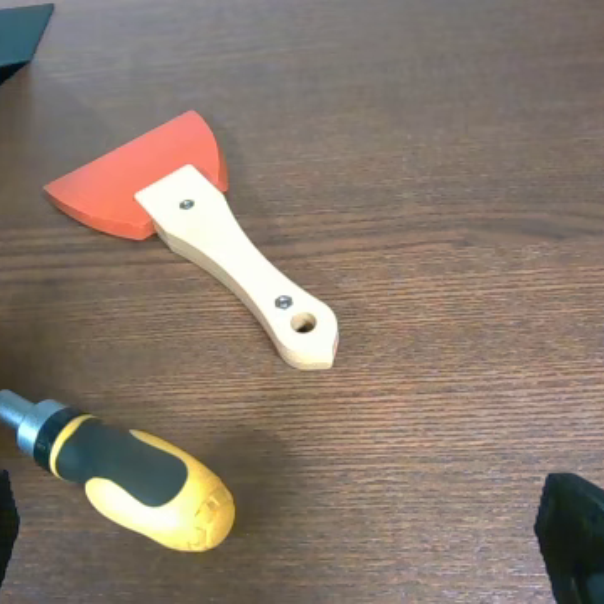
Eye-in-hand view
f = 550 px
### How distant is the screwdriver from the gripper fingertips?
about 9.3 cm

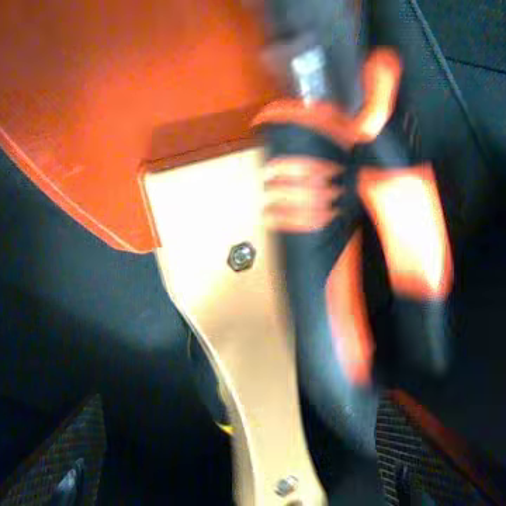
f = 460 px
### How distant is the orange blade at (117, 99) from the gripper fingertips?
about 7.1 cm

